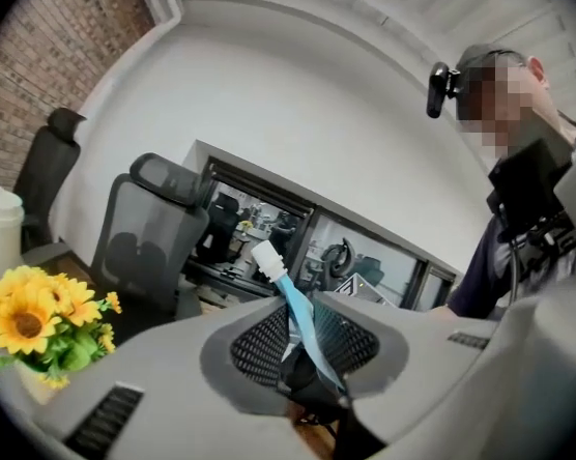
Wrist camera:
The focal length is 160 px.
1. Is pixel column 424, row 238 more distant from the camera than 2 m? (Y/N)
N.
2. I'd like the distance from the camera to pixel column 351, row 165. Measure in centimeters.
97.6 cm.
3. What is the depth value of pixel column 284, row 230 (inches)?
49.1 in.
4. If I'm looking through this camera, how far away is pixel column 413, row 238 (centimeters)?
109.4 cm.
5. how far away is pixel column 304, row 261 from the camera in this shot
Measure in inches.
50.4 in.
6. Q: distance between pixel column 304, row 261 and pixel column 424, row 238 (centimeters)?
110.9 cm.
